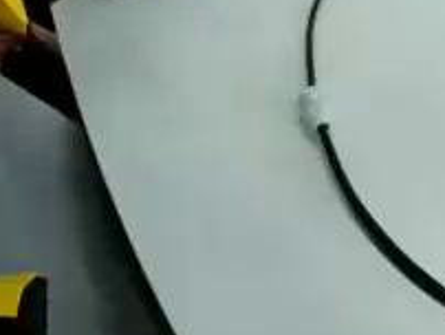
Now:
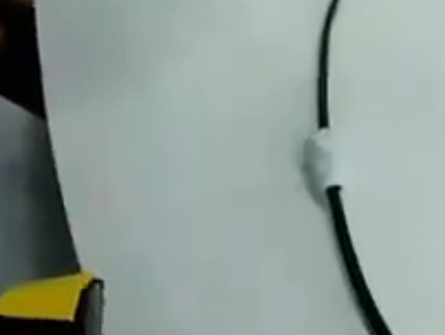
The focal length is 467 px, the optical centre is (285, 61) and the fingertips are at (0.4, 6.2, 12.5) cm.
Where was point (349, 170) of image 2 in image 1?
[333, 113]
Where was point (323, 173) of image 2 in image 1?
[313, 116]
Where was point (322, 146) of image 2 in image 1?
[311, 97]
